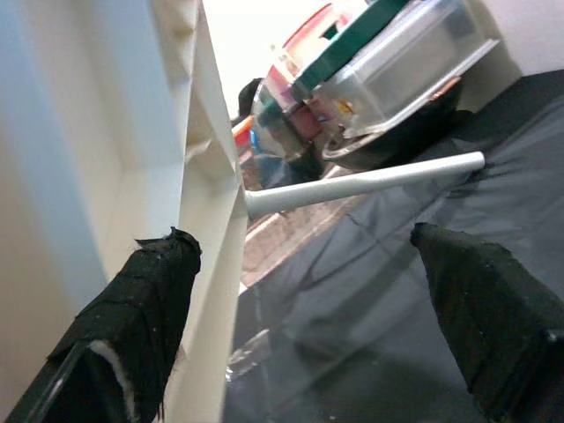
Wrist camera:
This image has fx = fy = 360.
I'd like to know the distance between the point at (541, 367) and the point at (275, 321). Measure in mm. 497 millimetres
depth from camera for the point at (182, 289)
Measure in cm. 8.8 centimetres
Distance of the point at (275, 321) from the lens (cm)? 53.4 centimetres
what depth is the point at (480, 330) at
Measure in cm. 7.5 centimetres
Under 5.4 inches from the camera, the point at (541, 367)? yes
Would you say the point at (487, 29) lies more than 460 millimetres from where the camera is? yes
